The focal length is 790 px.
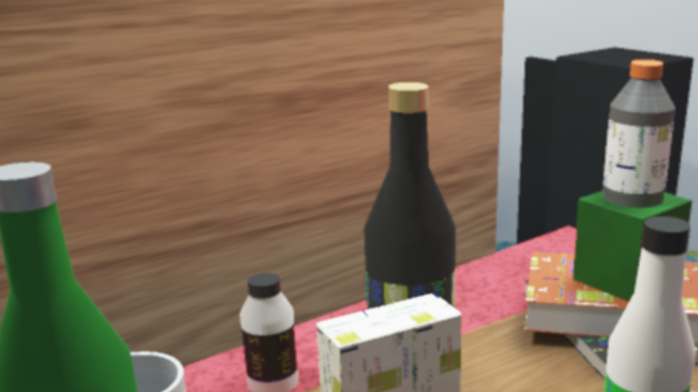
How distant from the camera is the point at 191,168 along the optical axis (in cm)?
95.0

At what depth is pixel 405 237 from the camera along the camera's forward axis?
61.6 cm

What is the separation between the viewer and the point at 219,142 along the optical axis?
96.4 cm

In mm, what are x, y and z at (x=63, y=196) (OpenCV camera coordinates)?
(-298, 2, 871)

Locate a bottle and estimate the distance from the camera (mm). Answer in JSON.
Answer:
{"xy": [638, 140], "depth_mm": 766}

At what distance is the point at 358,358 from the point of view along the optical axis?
1.613 ft

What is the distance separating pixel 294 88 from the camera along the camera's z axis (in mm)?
1008

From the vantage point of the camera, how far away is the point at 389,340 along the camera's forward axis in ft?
1.633

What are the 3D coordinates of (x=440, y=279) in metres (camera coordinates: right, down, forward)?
(0.074, 0.067, 0.633)

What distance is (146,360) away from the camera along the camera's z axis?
2.157 feet

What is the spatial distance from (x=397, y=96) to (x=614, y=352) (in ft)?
0.812

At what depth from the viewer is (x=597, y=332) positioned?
0.797 metres
